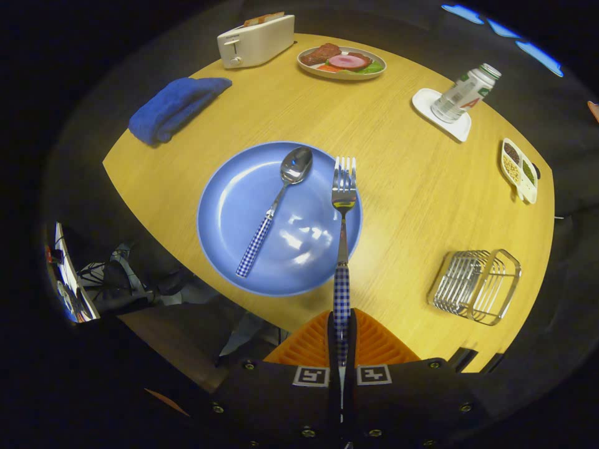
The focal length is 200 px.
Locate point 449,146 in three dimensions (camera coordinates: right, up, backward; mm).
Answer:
(265, 173, -276)

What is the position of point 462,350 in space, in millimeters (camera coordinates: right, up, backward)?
(268, -257, -201)

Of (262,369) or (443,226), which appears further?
(443,226)

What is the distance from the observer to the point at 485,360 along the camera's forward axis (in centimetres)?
18.7

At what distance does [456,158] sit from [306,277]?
346mm

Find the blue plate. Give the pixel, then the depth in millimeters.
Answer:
[233,212], 262 millimeters

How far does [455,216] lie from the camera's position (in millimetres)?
253

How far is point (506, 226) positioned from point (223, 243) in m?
0.49

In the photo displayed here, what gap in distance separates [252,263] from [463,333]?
36.4cm

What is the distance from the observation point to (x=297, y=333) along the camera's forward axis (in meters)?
0.10

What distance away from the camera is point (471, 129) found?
0.930 feet

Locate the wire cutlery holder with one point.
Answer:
(477, 285)

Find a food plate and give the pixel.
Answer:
(342, 62)

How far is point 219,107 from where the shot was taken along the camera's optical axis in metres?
0.32

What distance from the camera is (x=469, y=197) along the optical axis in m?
0.26

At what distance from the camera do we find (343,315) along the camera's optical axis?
0.12 metres

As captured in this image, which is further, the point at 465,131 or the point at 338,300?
the point at 465,131

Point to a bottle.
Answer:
(464, 93)

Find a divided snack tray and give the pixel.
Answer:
[520, 169]

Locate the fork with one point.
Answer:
[344, 237]

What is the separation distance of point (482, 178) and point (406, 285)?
282 mm

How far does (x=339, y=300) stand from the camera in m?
0.13

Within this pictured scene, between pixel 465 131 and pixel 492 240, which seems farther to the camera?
pixel 465 131
